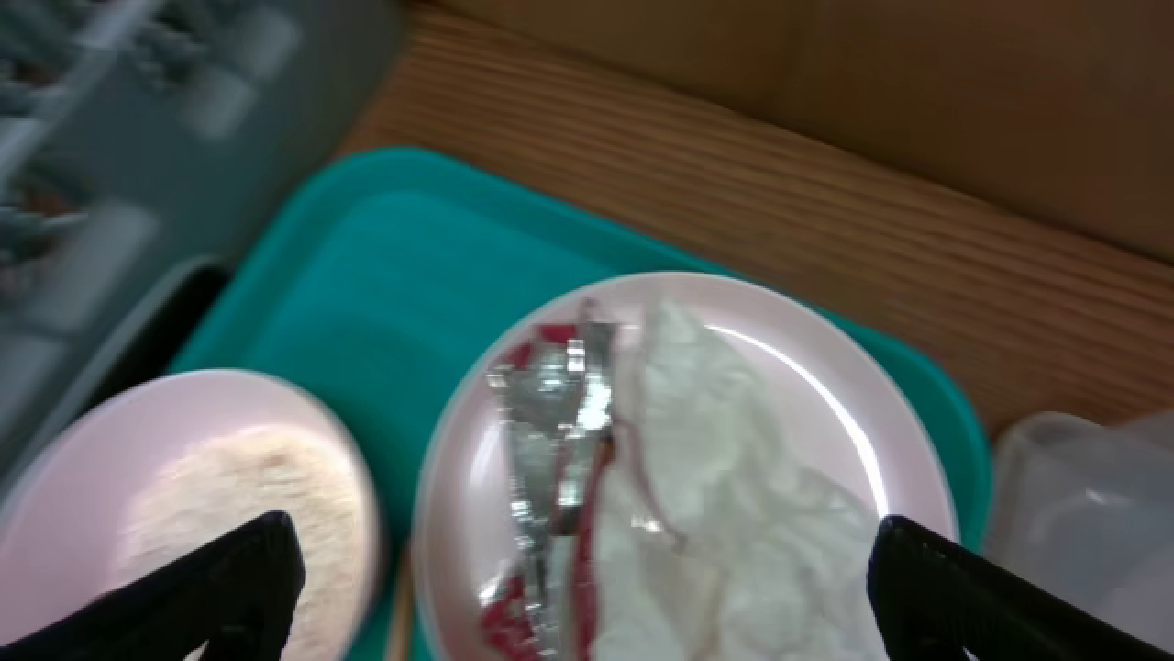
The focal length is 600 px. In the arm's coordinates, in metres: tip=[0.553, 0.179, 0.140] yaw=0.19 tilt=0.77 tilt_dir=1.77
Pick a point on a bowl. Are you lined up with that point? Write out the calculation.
Bowl: at (219, 496)
Where the gripper would land if lowered vertically: (585, 542)
Gap right in the image ≈ -0.132 m
Gap up in the image ≈ 0.014 m
Image right, in the arm's axes = (cos(yaw), sin(yaw)) = (cos(0.19), sin(0.19)) = (0.982, 0.189)
Image up, in the arm's axes = (-sin(yaw), cos(yaw)) = (-0.189, 0.982)
Move = gap right × image right + gap up × image up = -0.132 × (0.982, 0.189) + 0.014 × (-0.189, 0.982) = (-0.132, -0.011) m
Goal = tip + move = (0.553, 0.179) + (-0.132, -0.011) = (0.421, 0.168) m
Distance to move = √((-0.132)² + (-0.011)²) = 0.132 m
Lined up (within 0.02 m)? 0.132 ≥ 0.02, so no
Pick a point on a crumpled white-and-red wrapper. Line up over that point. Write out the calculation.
Crumpled white-and-red wrapper: at (707, 487)
Where the gripper would land if lowered vertically: (585, 542)
Gap right in the image ≈ 0.046 m
Gap up in the image ≈ 0.020 m
Image right, in the arm's axes = (cos(yaw), sin(yaw)) = (cos(0.19), sin(0.19)) = (0.982, 0.189)
Image up, in the arm's axes = (-sin(yaw), cos(yaw)) = (-0.189, 0.982)
Move = gap right × image right + gap up × image up = 0.046 × (0.982, 0.189) + 0.020 × (-0.189, 0.982) = (0.041, 0.028) m
Goal = tip + move = (0.553, 0.179) + (0.041, 0.028) = (0.594, 0.207) m
Distance to move = √(0.041² + 0.028²) = 0.050 m
Lined up to begin with (within 0.02 m)? 0.050 ≥ 0.02, so no
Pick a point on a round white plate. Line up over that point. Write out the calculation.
Round white plate: at (863, 414)
Where the gripper would land if lowered vertically: (585, 542)
Gap right in the image ≈ 0.103 m
Gap up in the image ≈ 0.045 m
Image right, in the arm's axes = (cos(yaw), sin(yaw)) = (cos(0.19), sin(0.19)) = (0.982, 0.189)
Image up, in the arm's axes = (-sin(yaw), cos(yaw)) = (-0.189, 0.982)
Move = gap right × image right + gap up × image up = 0.103 × (0.982, 0.189) + 0.045 × (-0.189, 0.982) = (0.093, 0.064) m
Goal = tip + move = (0.553, 0.179) + (0.093, 0.064) = (0.646, 0.243) m
Distance to move = √(0.093² + 0.064²) = 0.113 m
Lined up to begin with (within 0.02 m)? 0.113 ≥ 0.02, so no
